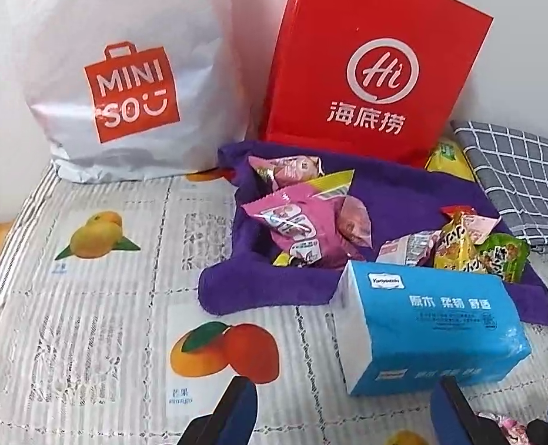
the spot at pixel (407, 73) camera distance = 38.0 centimetres.
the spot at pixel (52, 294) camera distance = 27.1 centimetres.
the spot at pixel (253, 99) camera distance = 50.0 centimetres.
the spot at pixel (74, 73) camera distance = 30.6 centimetres.
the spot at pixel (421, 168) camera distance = 46.3 centimetres.
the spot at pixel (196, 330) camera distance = 26.6 centimetres.
